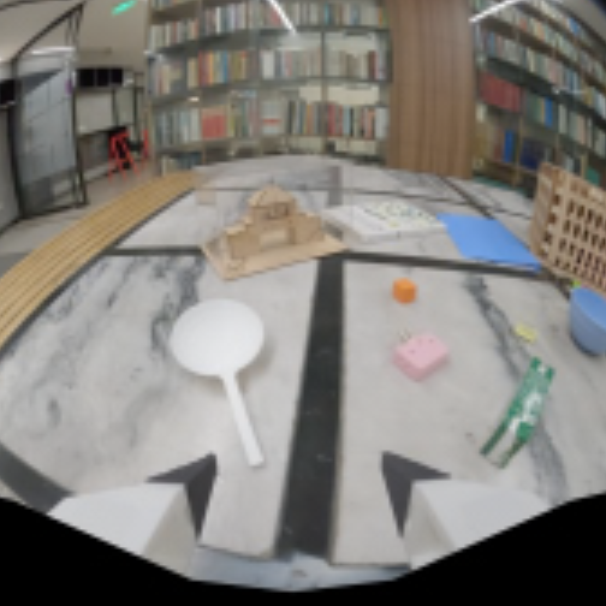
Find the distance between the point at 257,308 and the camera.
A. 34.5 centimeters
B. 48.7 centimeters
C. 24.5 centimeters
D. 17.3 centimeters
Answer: B
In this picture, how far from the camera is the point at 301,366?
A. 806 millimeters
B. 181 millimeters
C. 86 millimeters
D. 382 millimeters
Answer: D
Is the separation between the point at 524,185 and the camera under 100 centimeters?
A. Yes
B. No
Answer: B
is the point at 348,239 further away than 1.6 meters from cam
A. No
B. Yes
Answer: A
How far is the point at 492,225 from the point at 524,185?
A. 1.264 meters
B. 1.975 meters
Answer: B
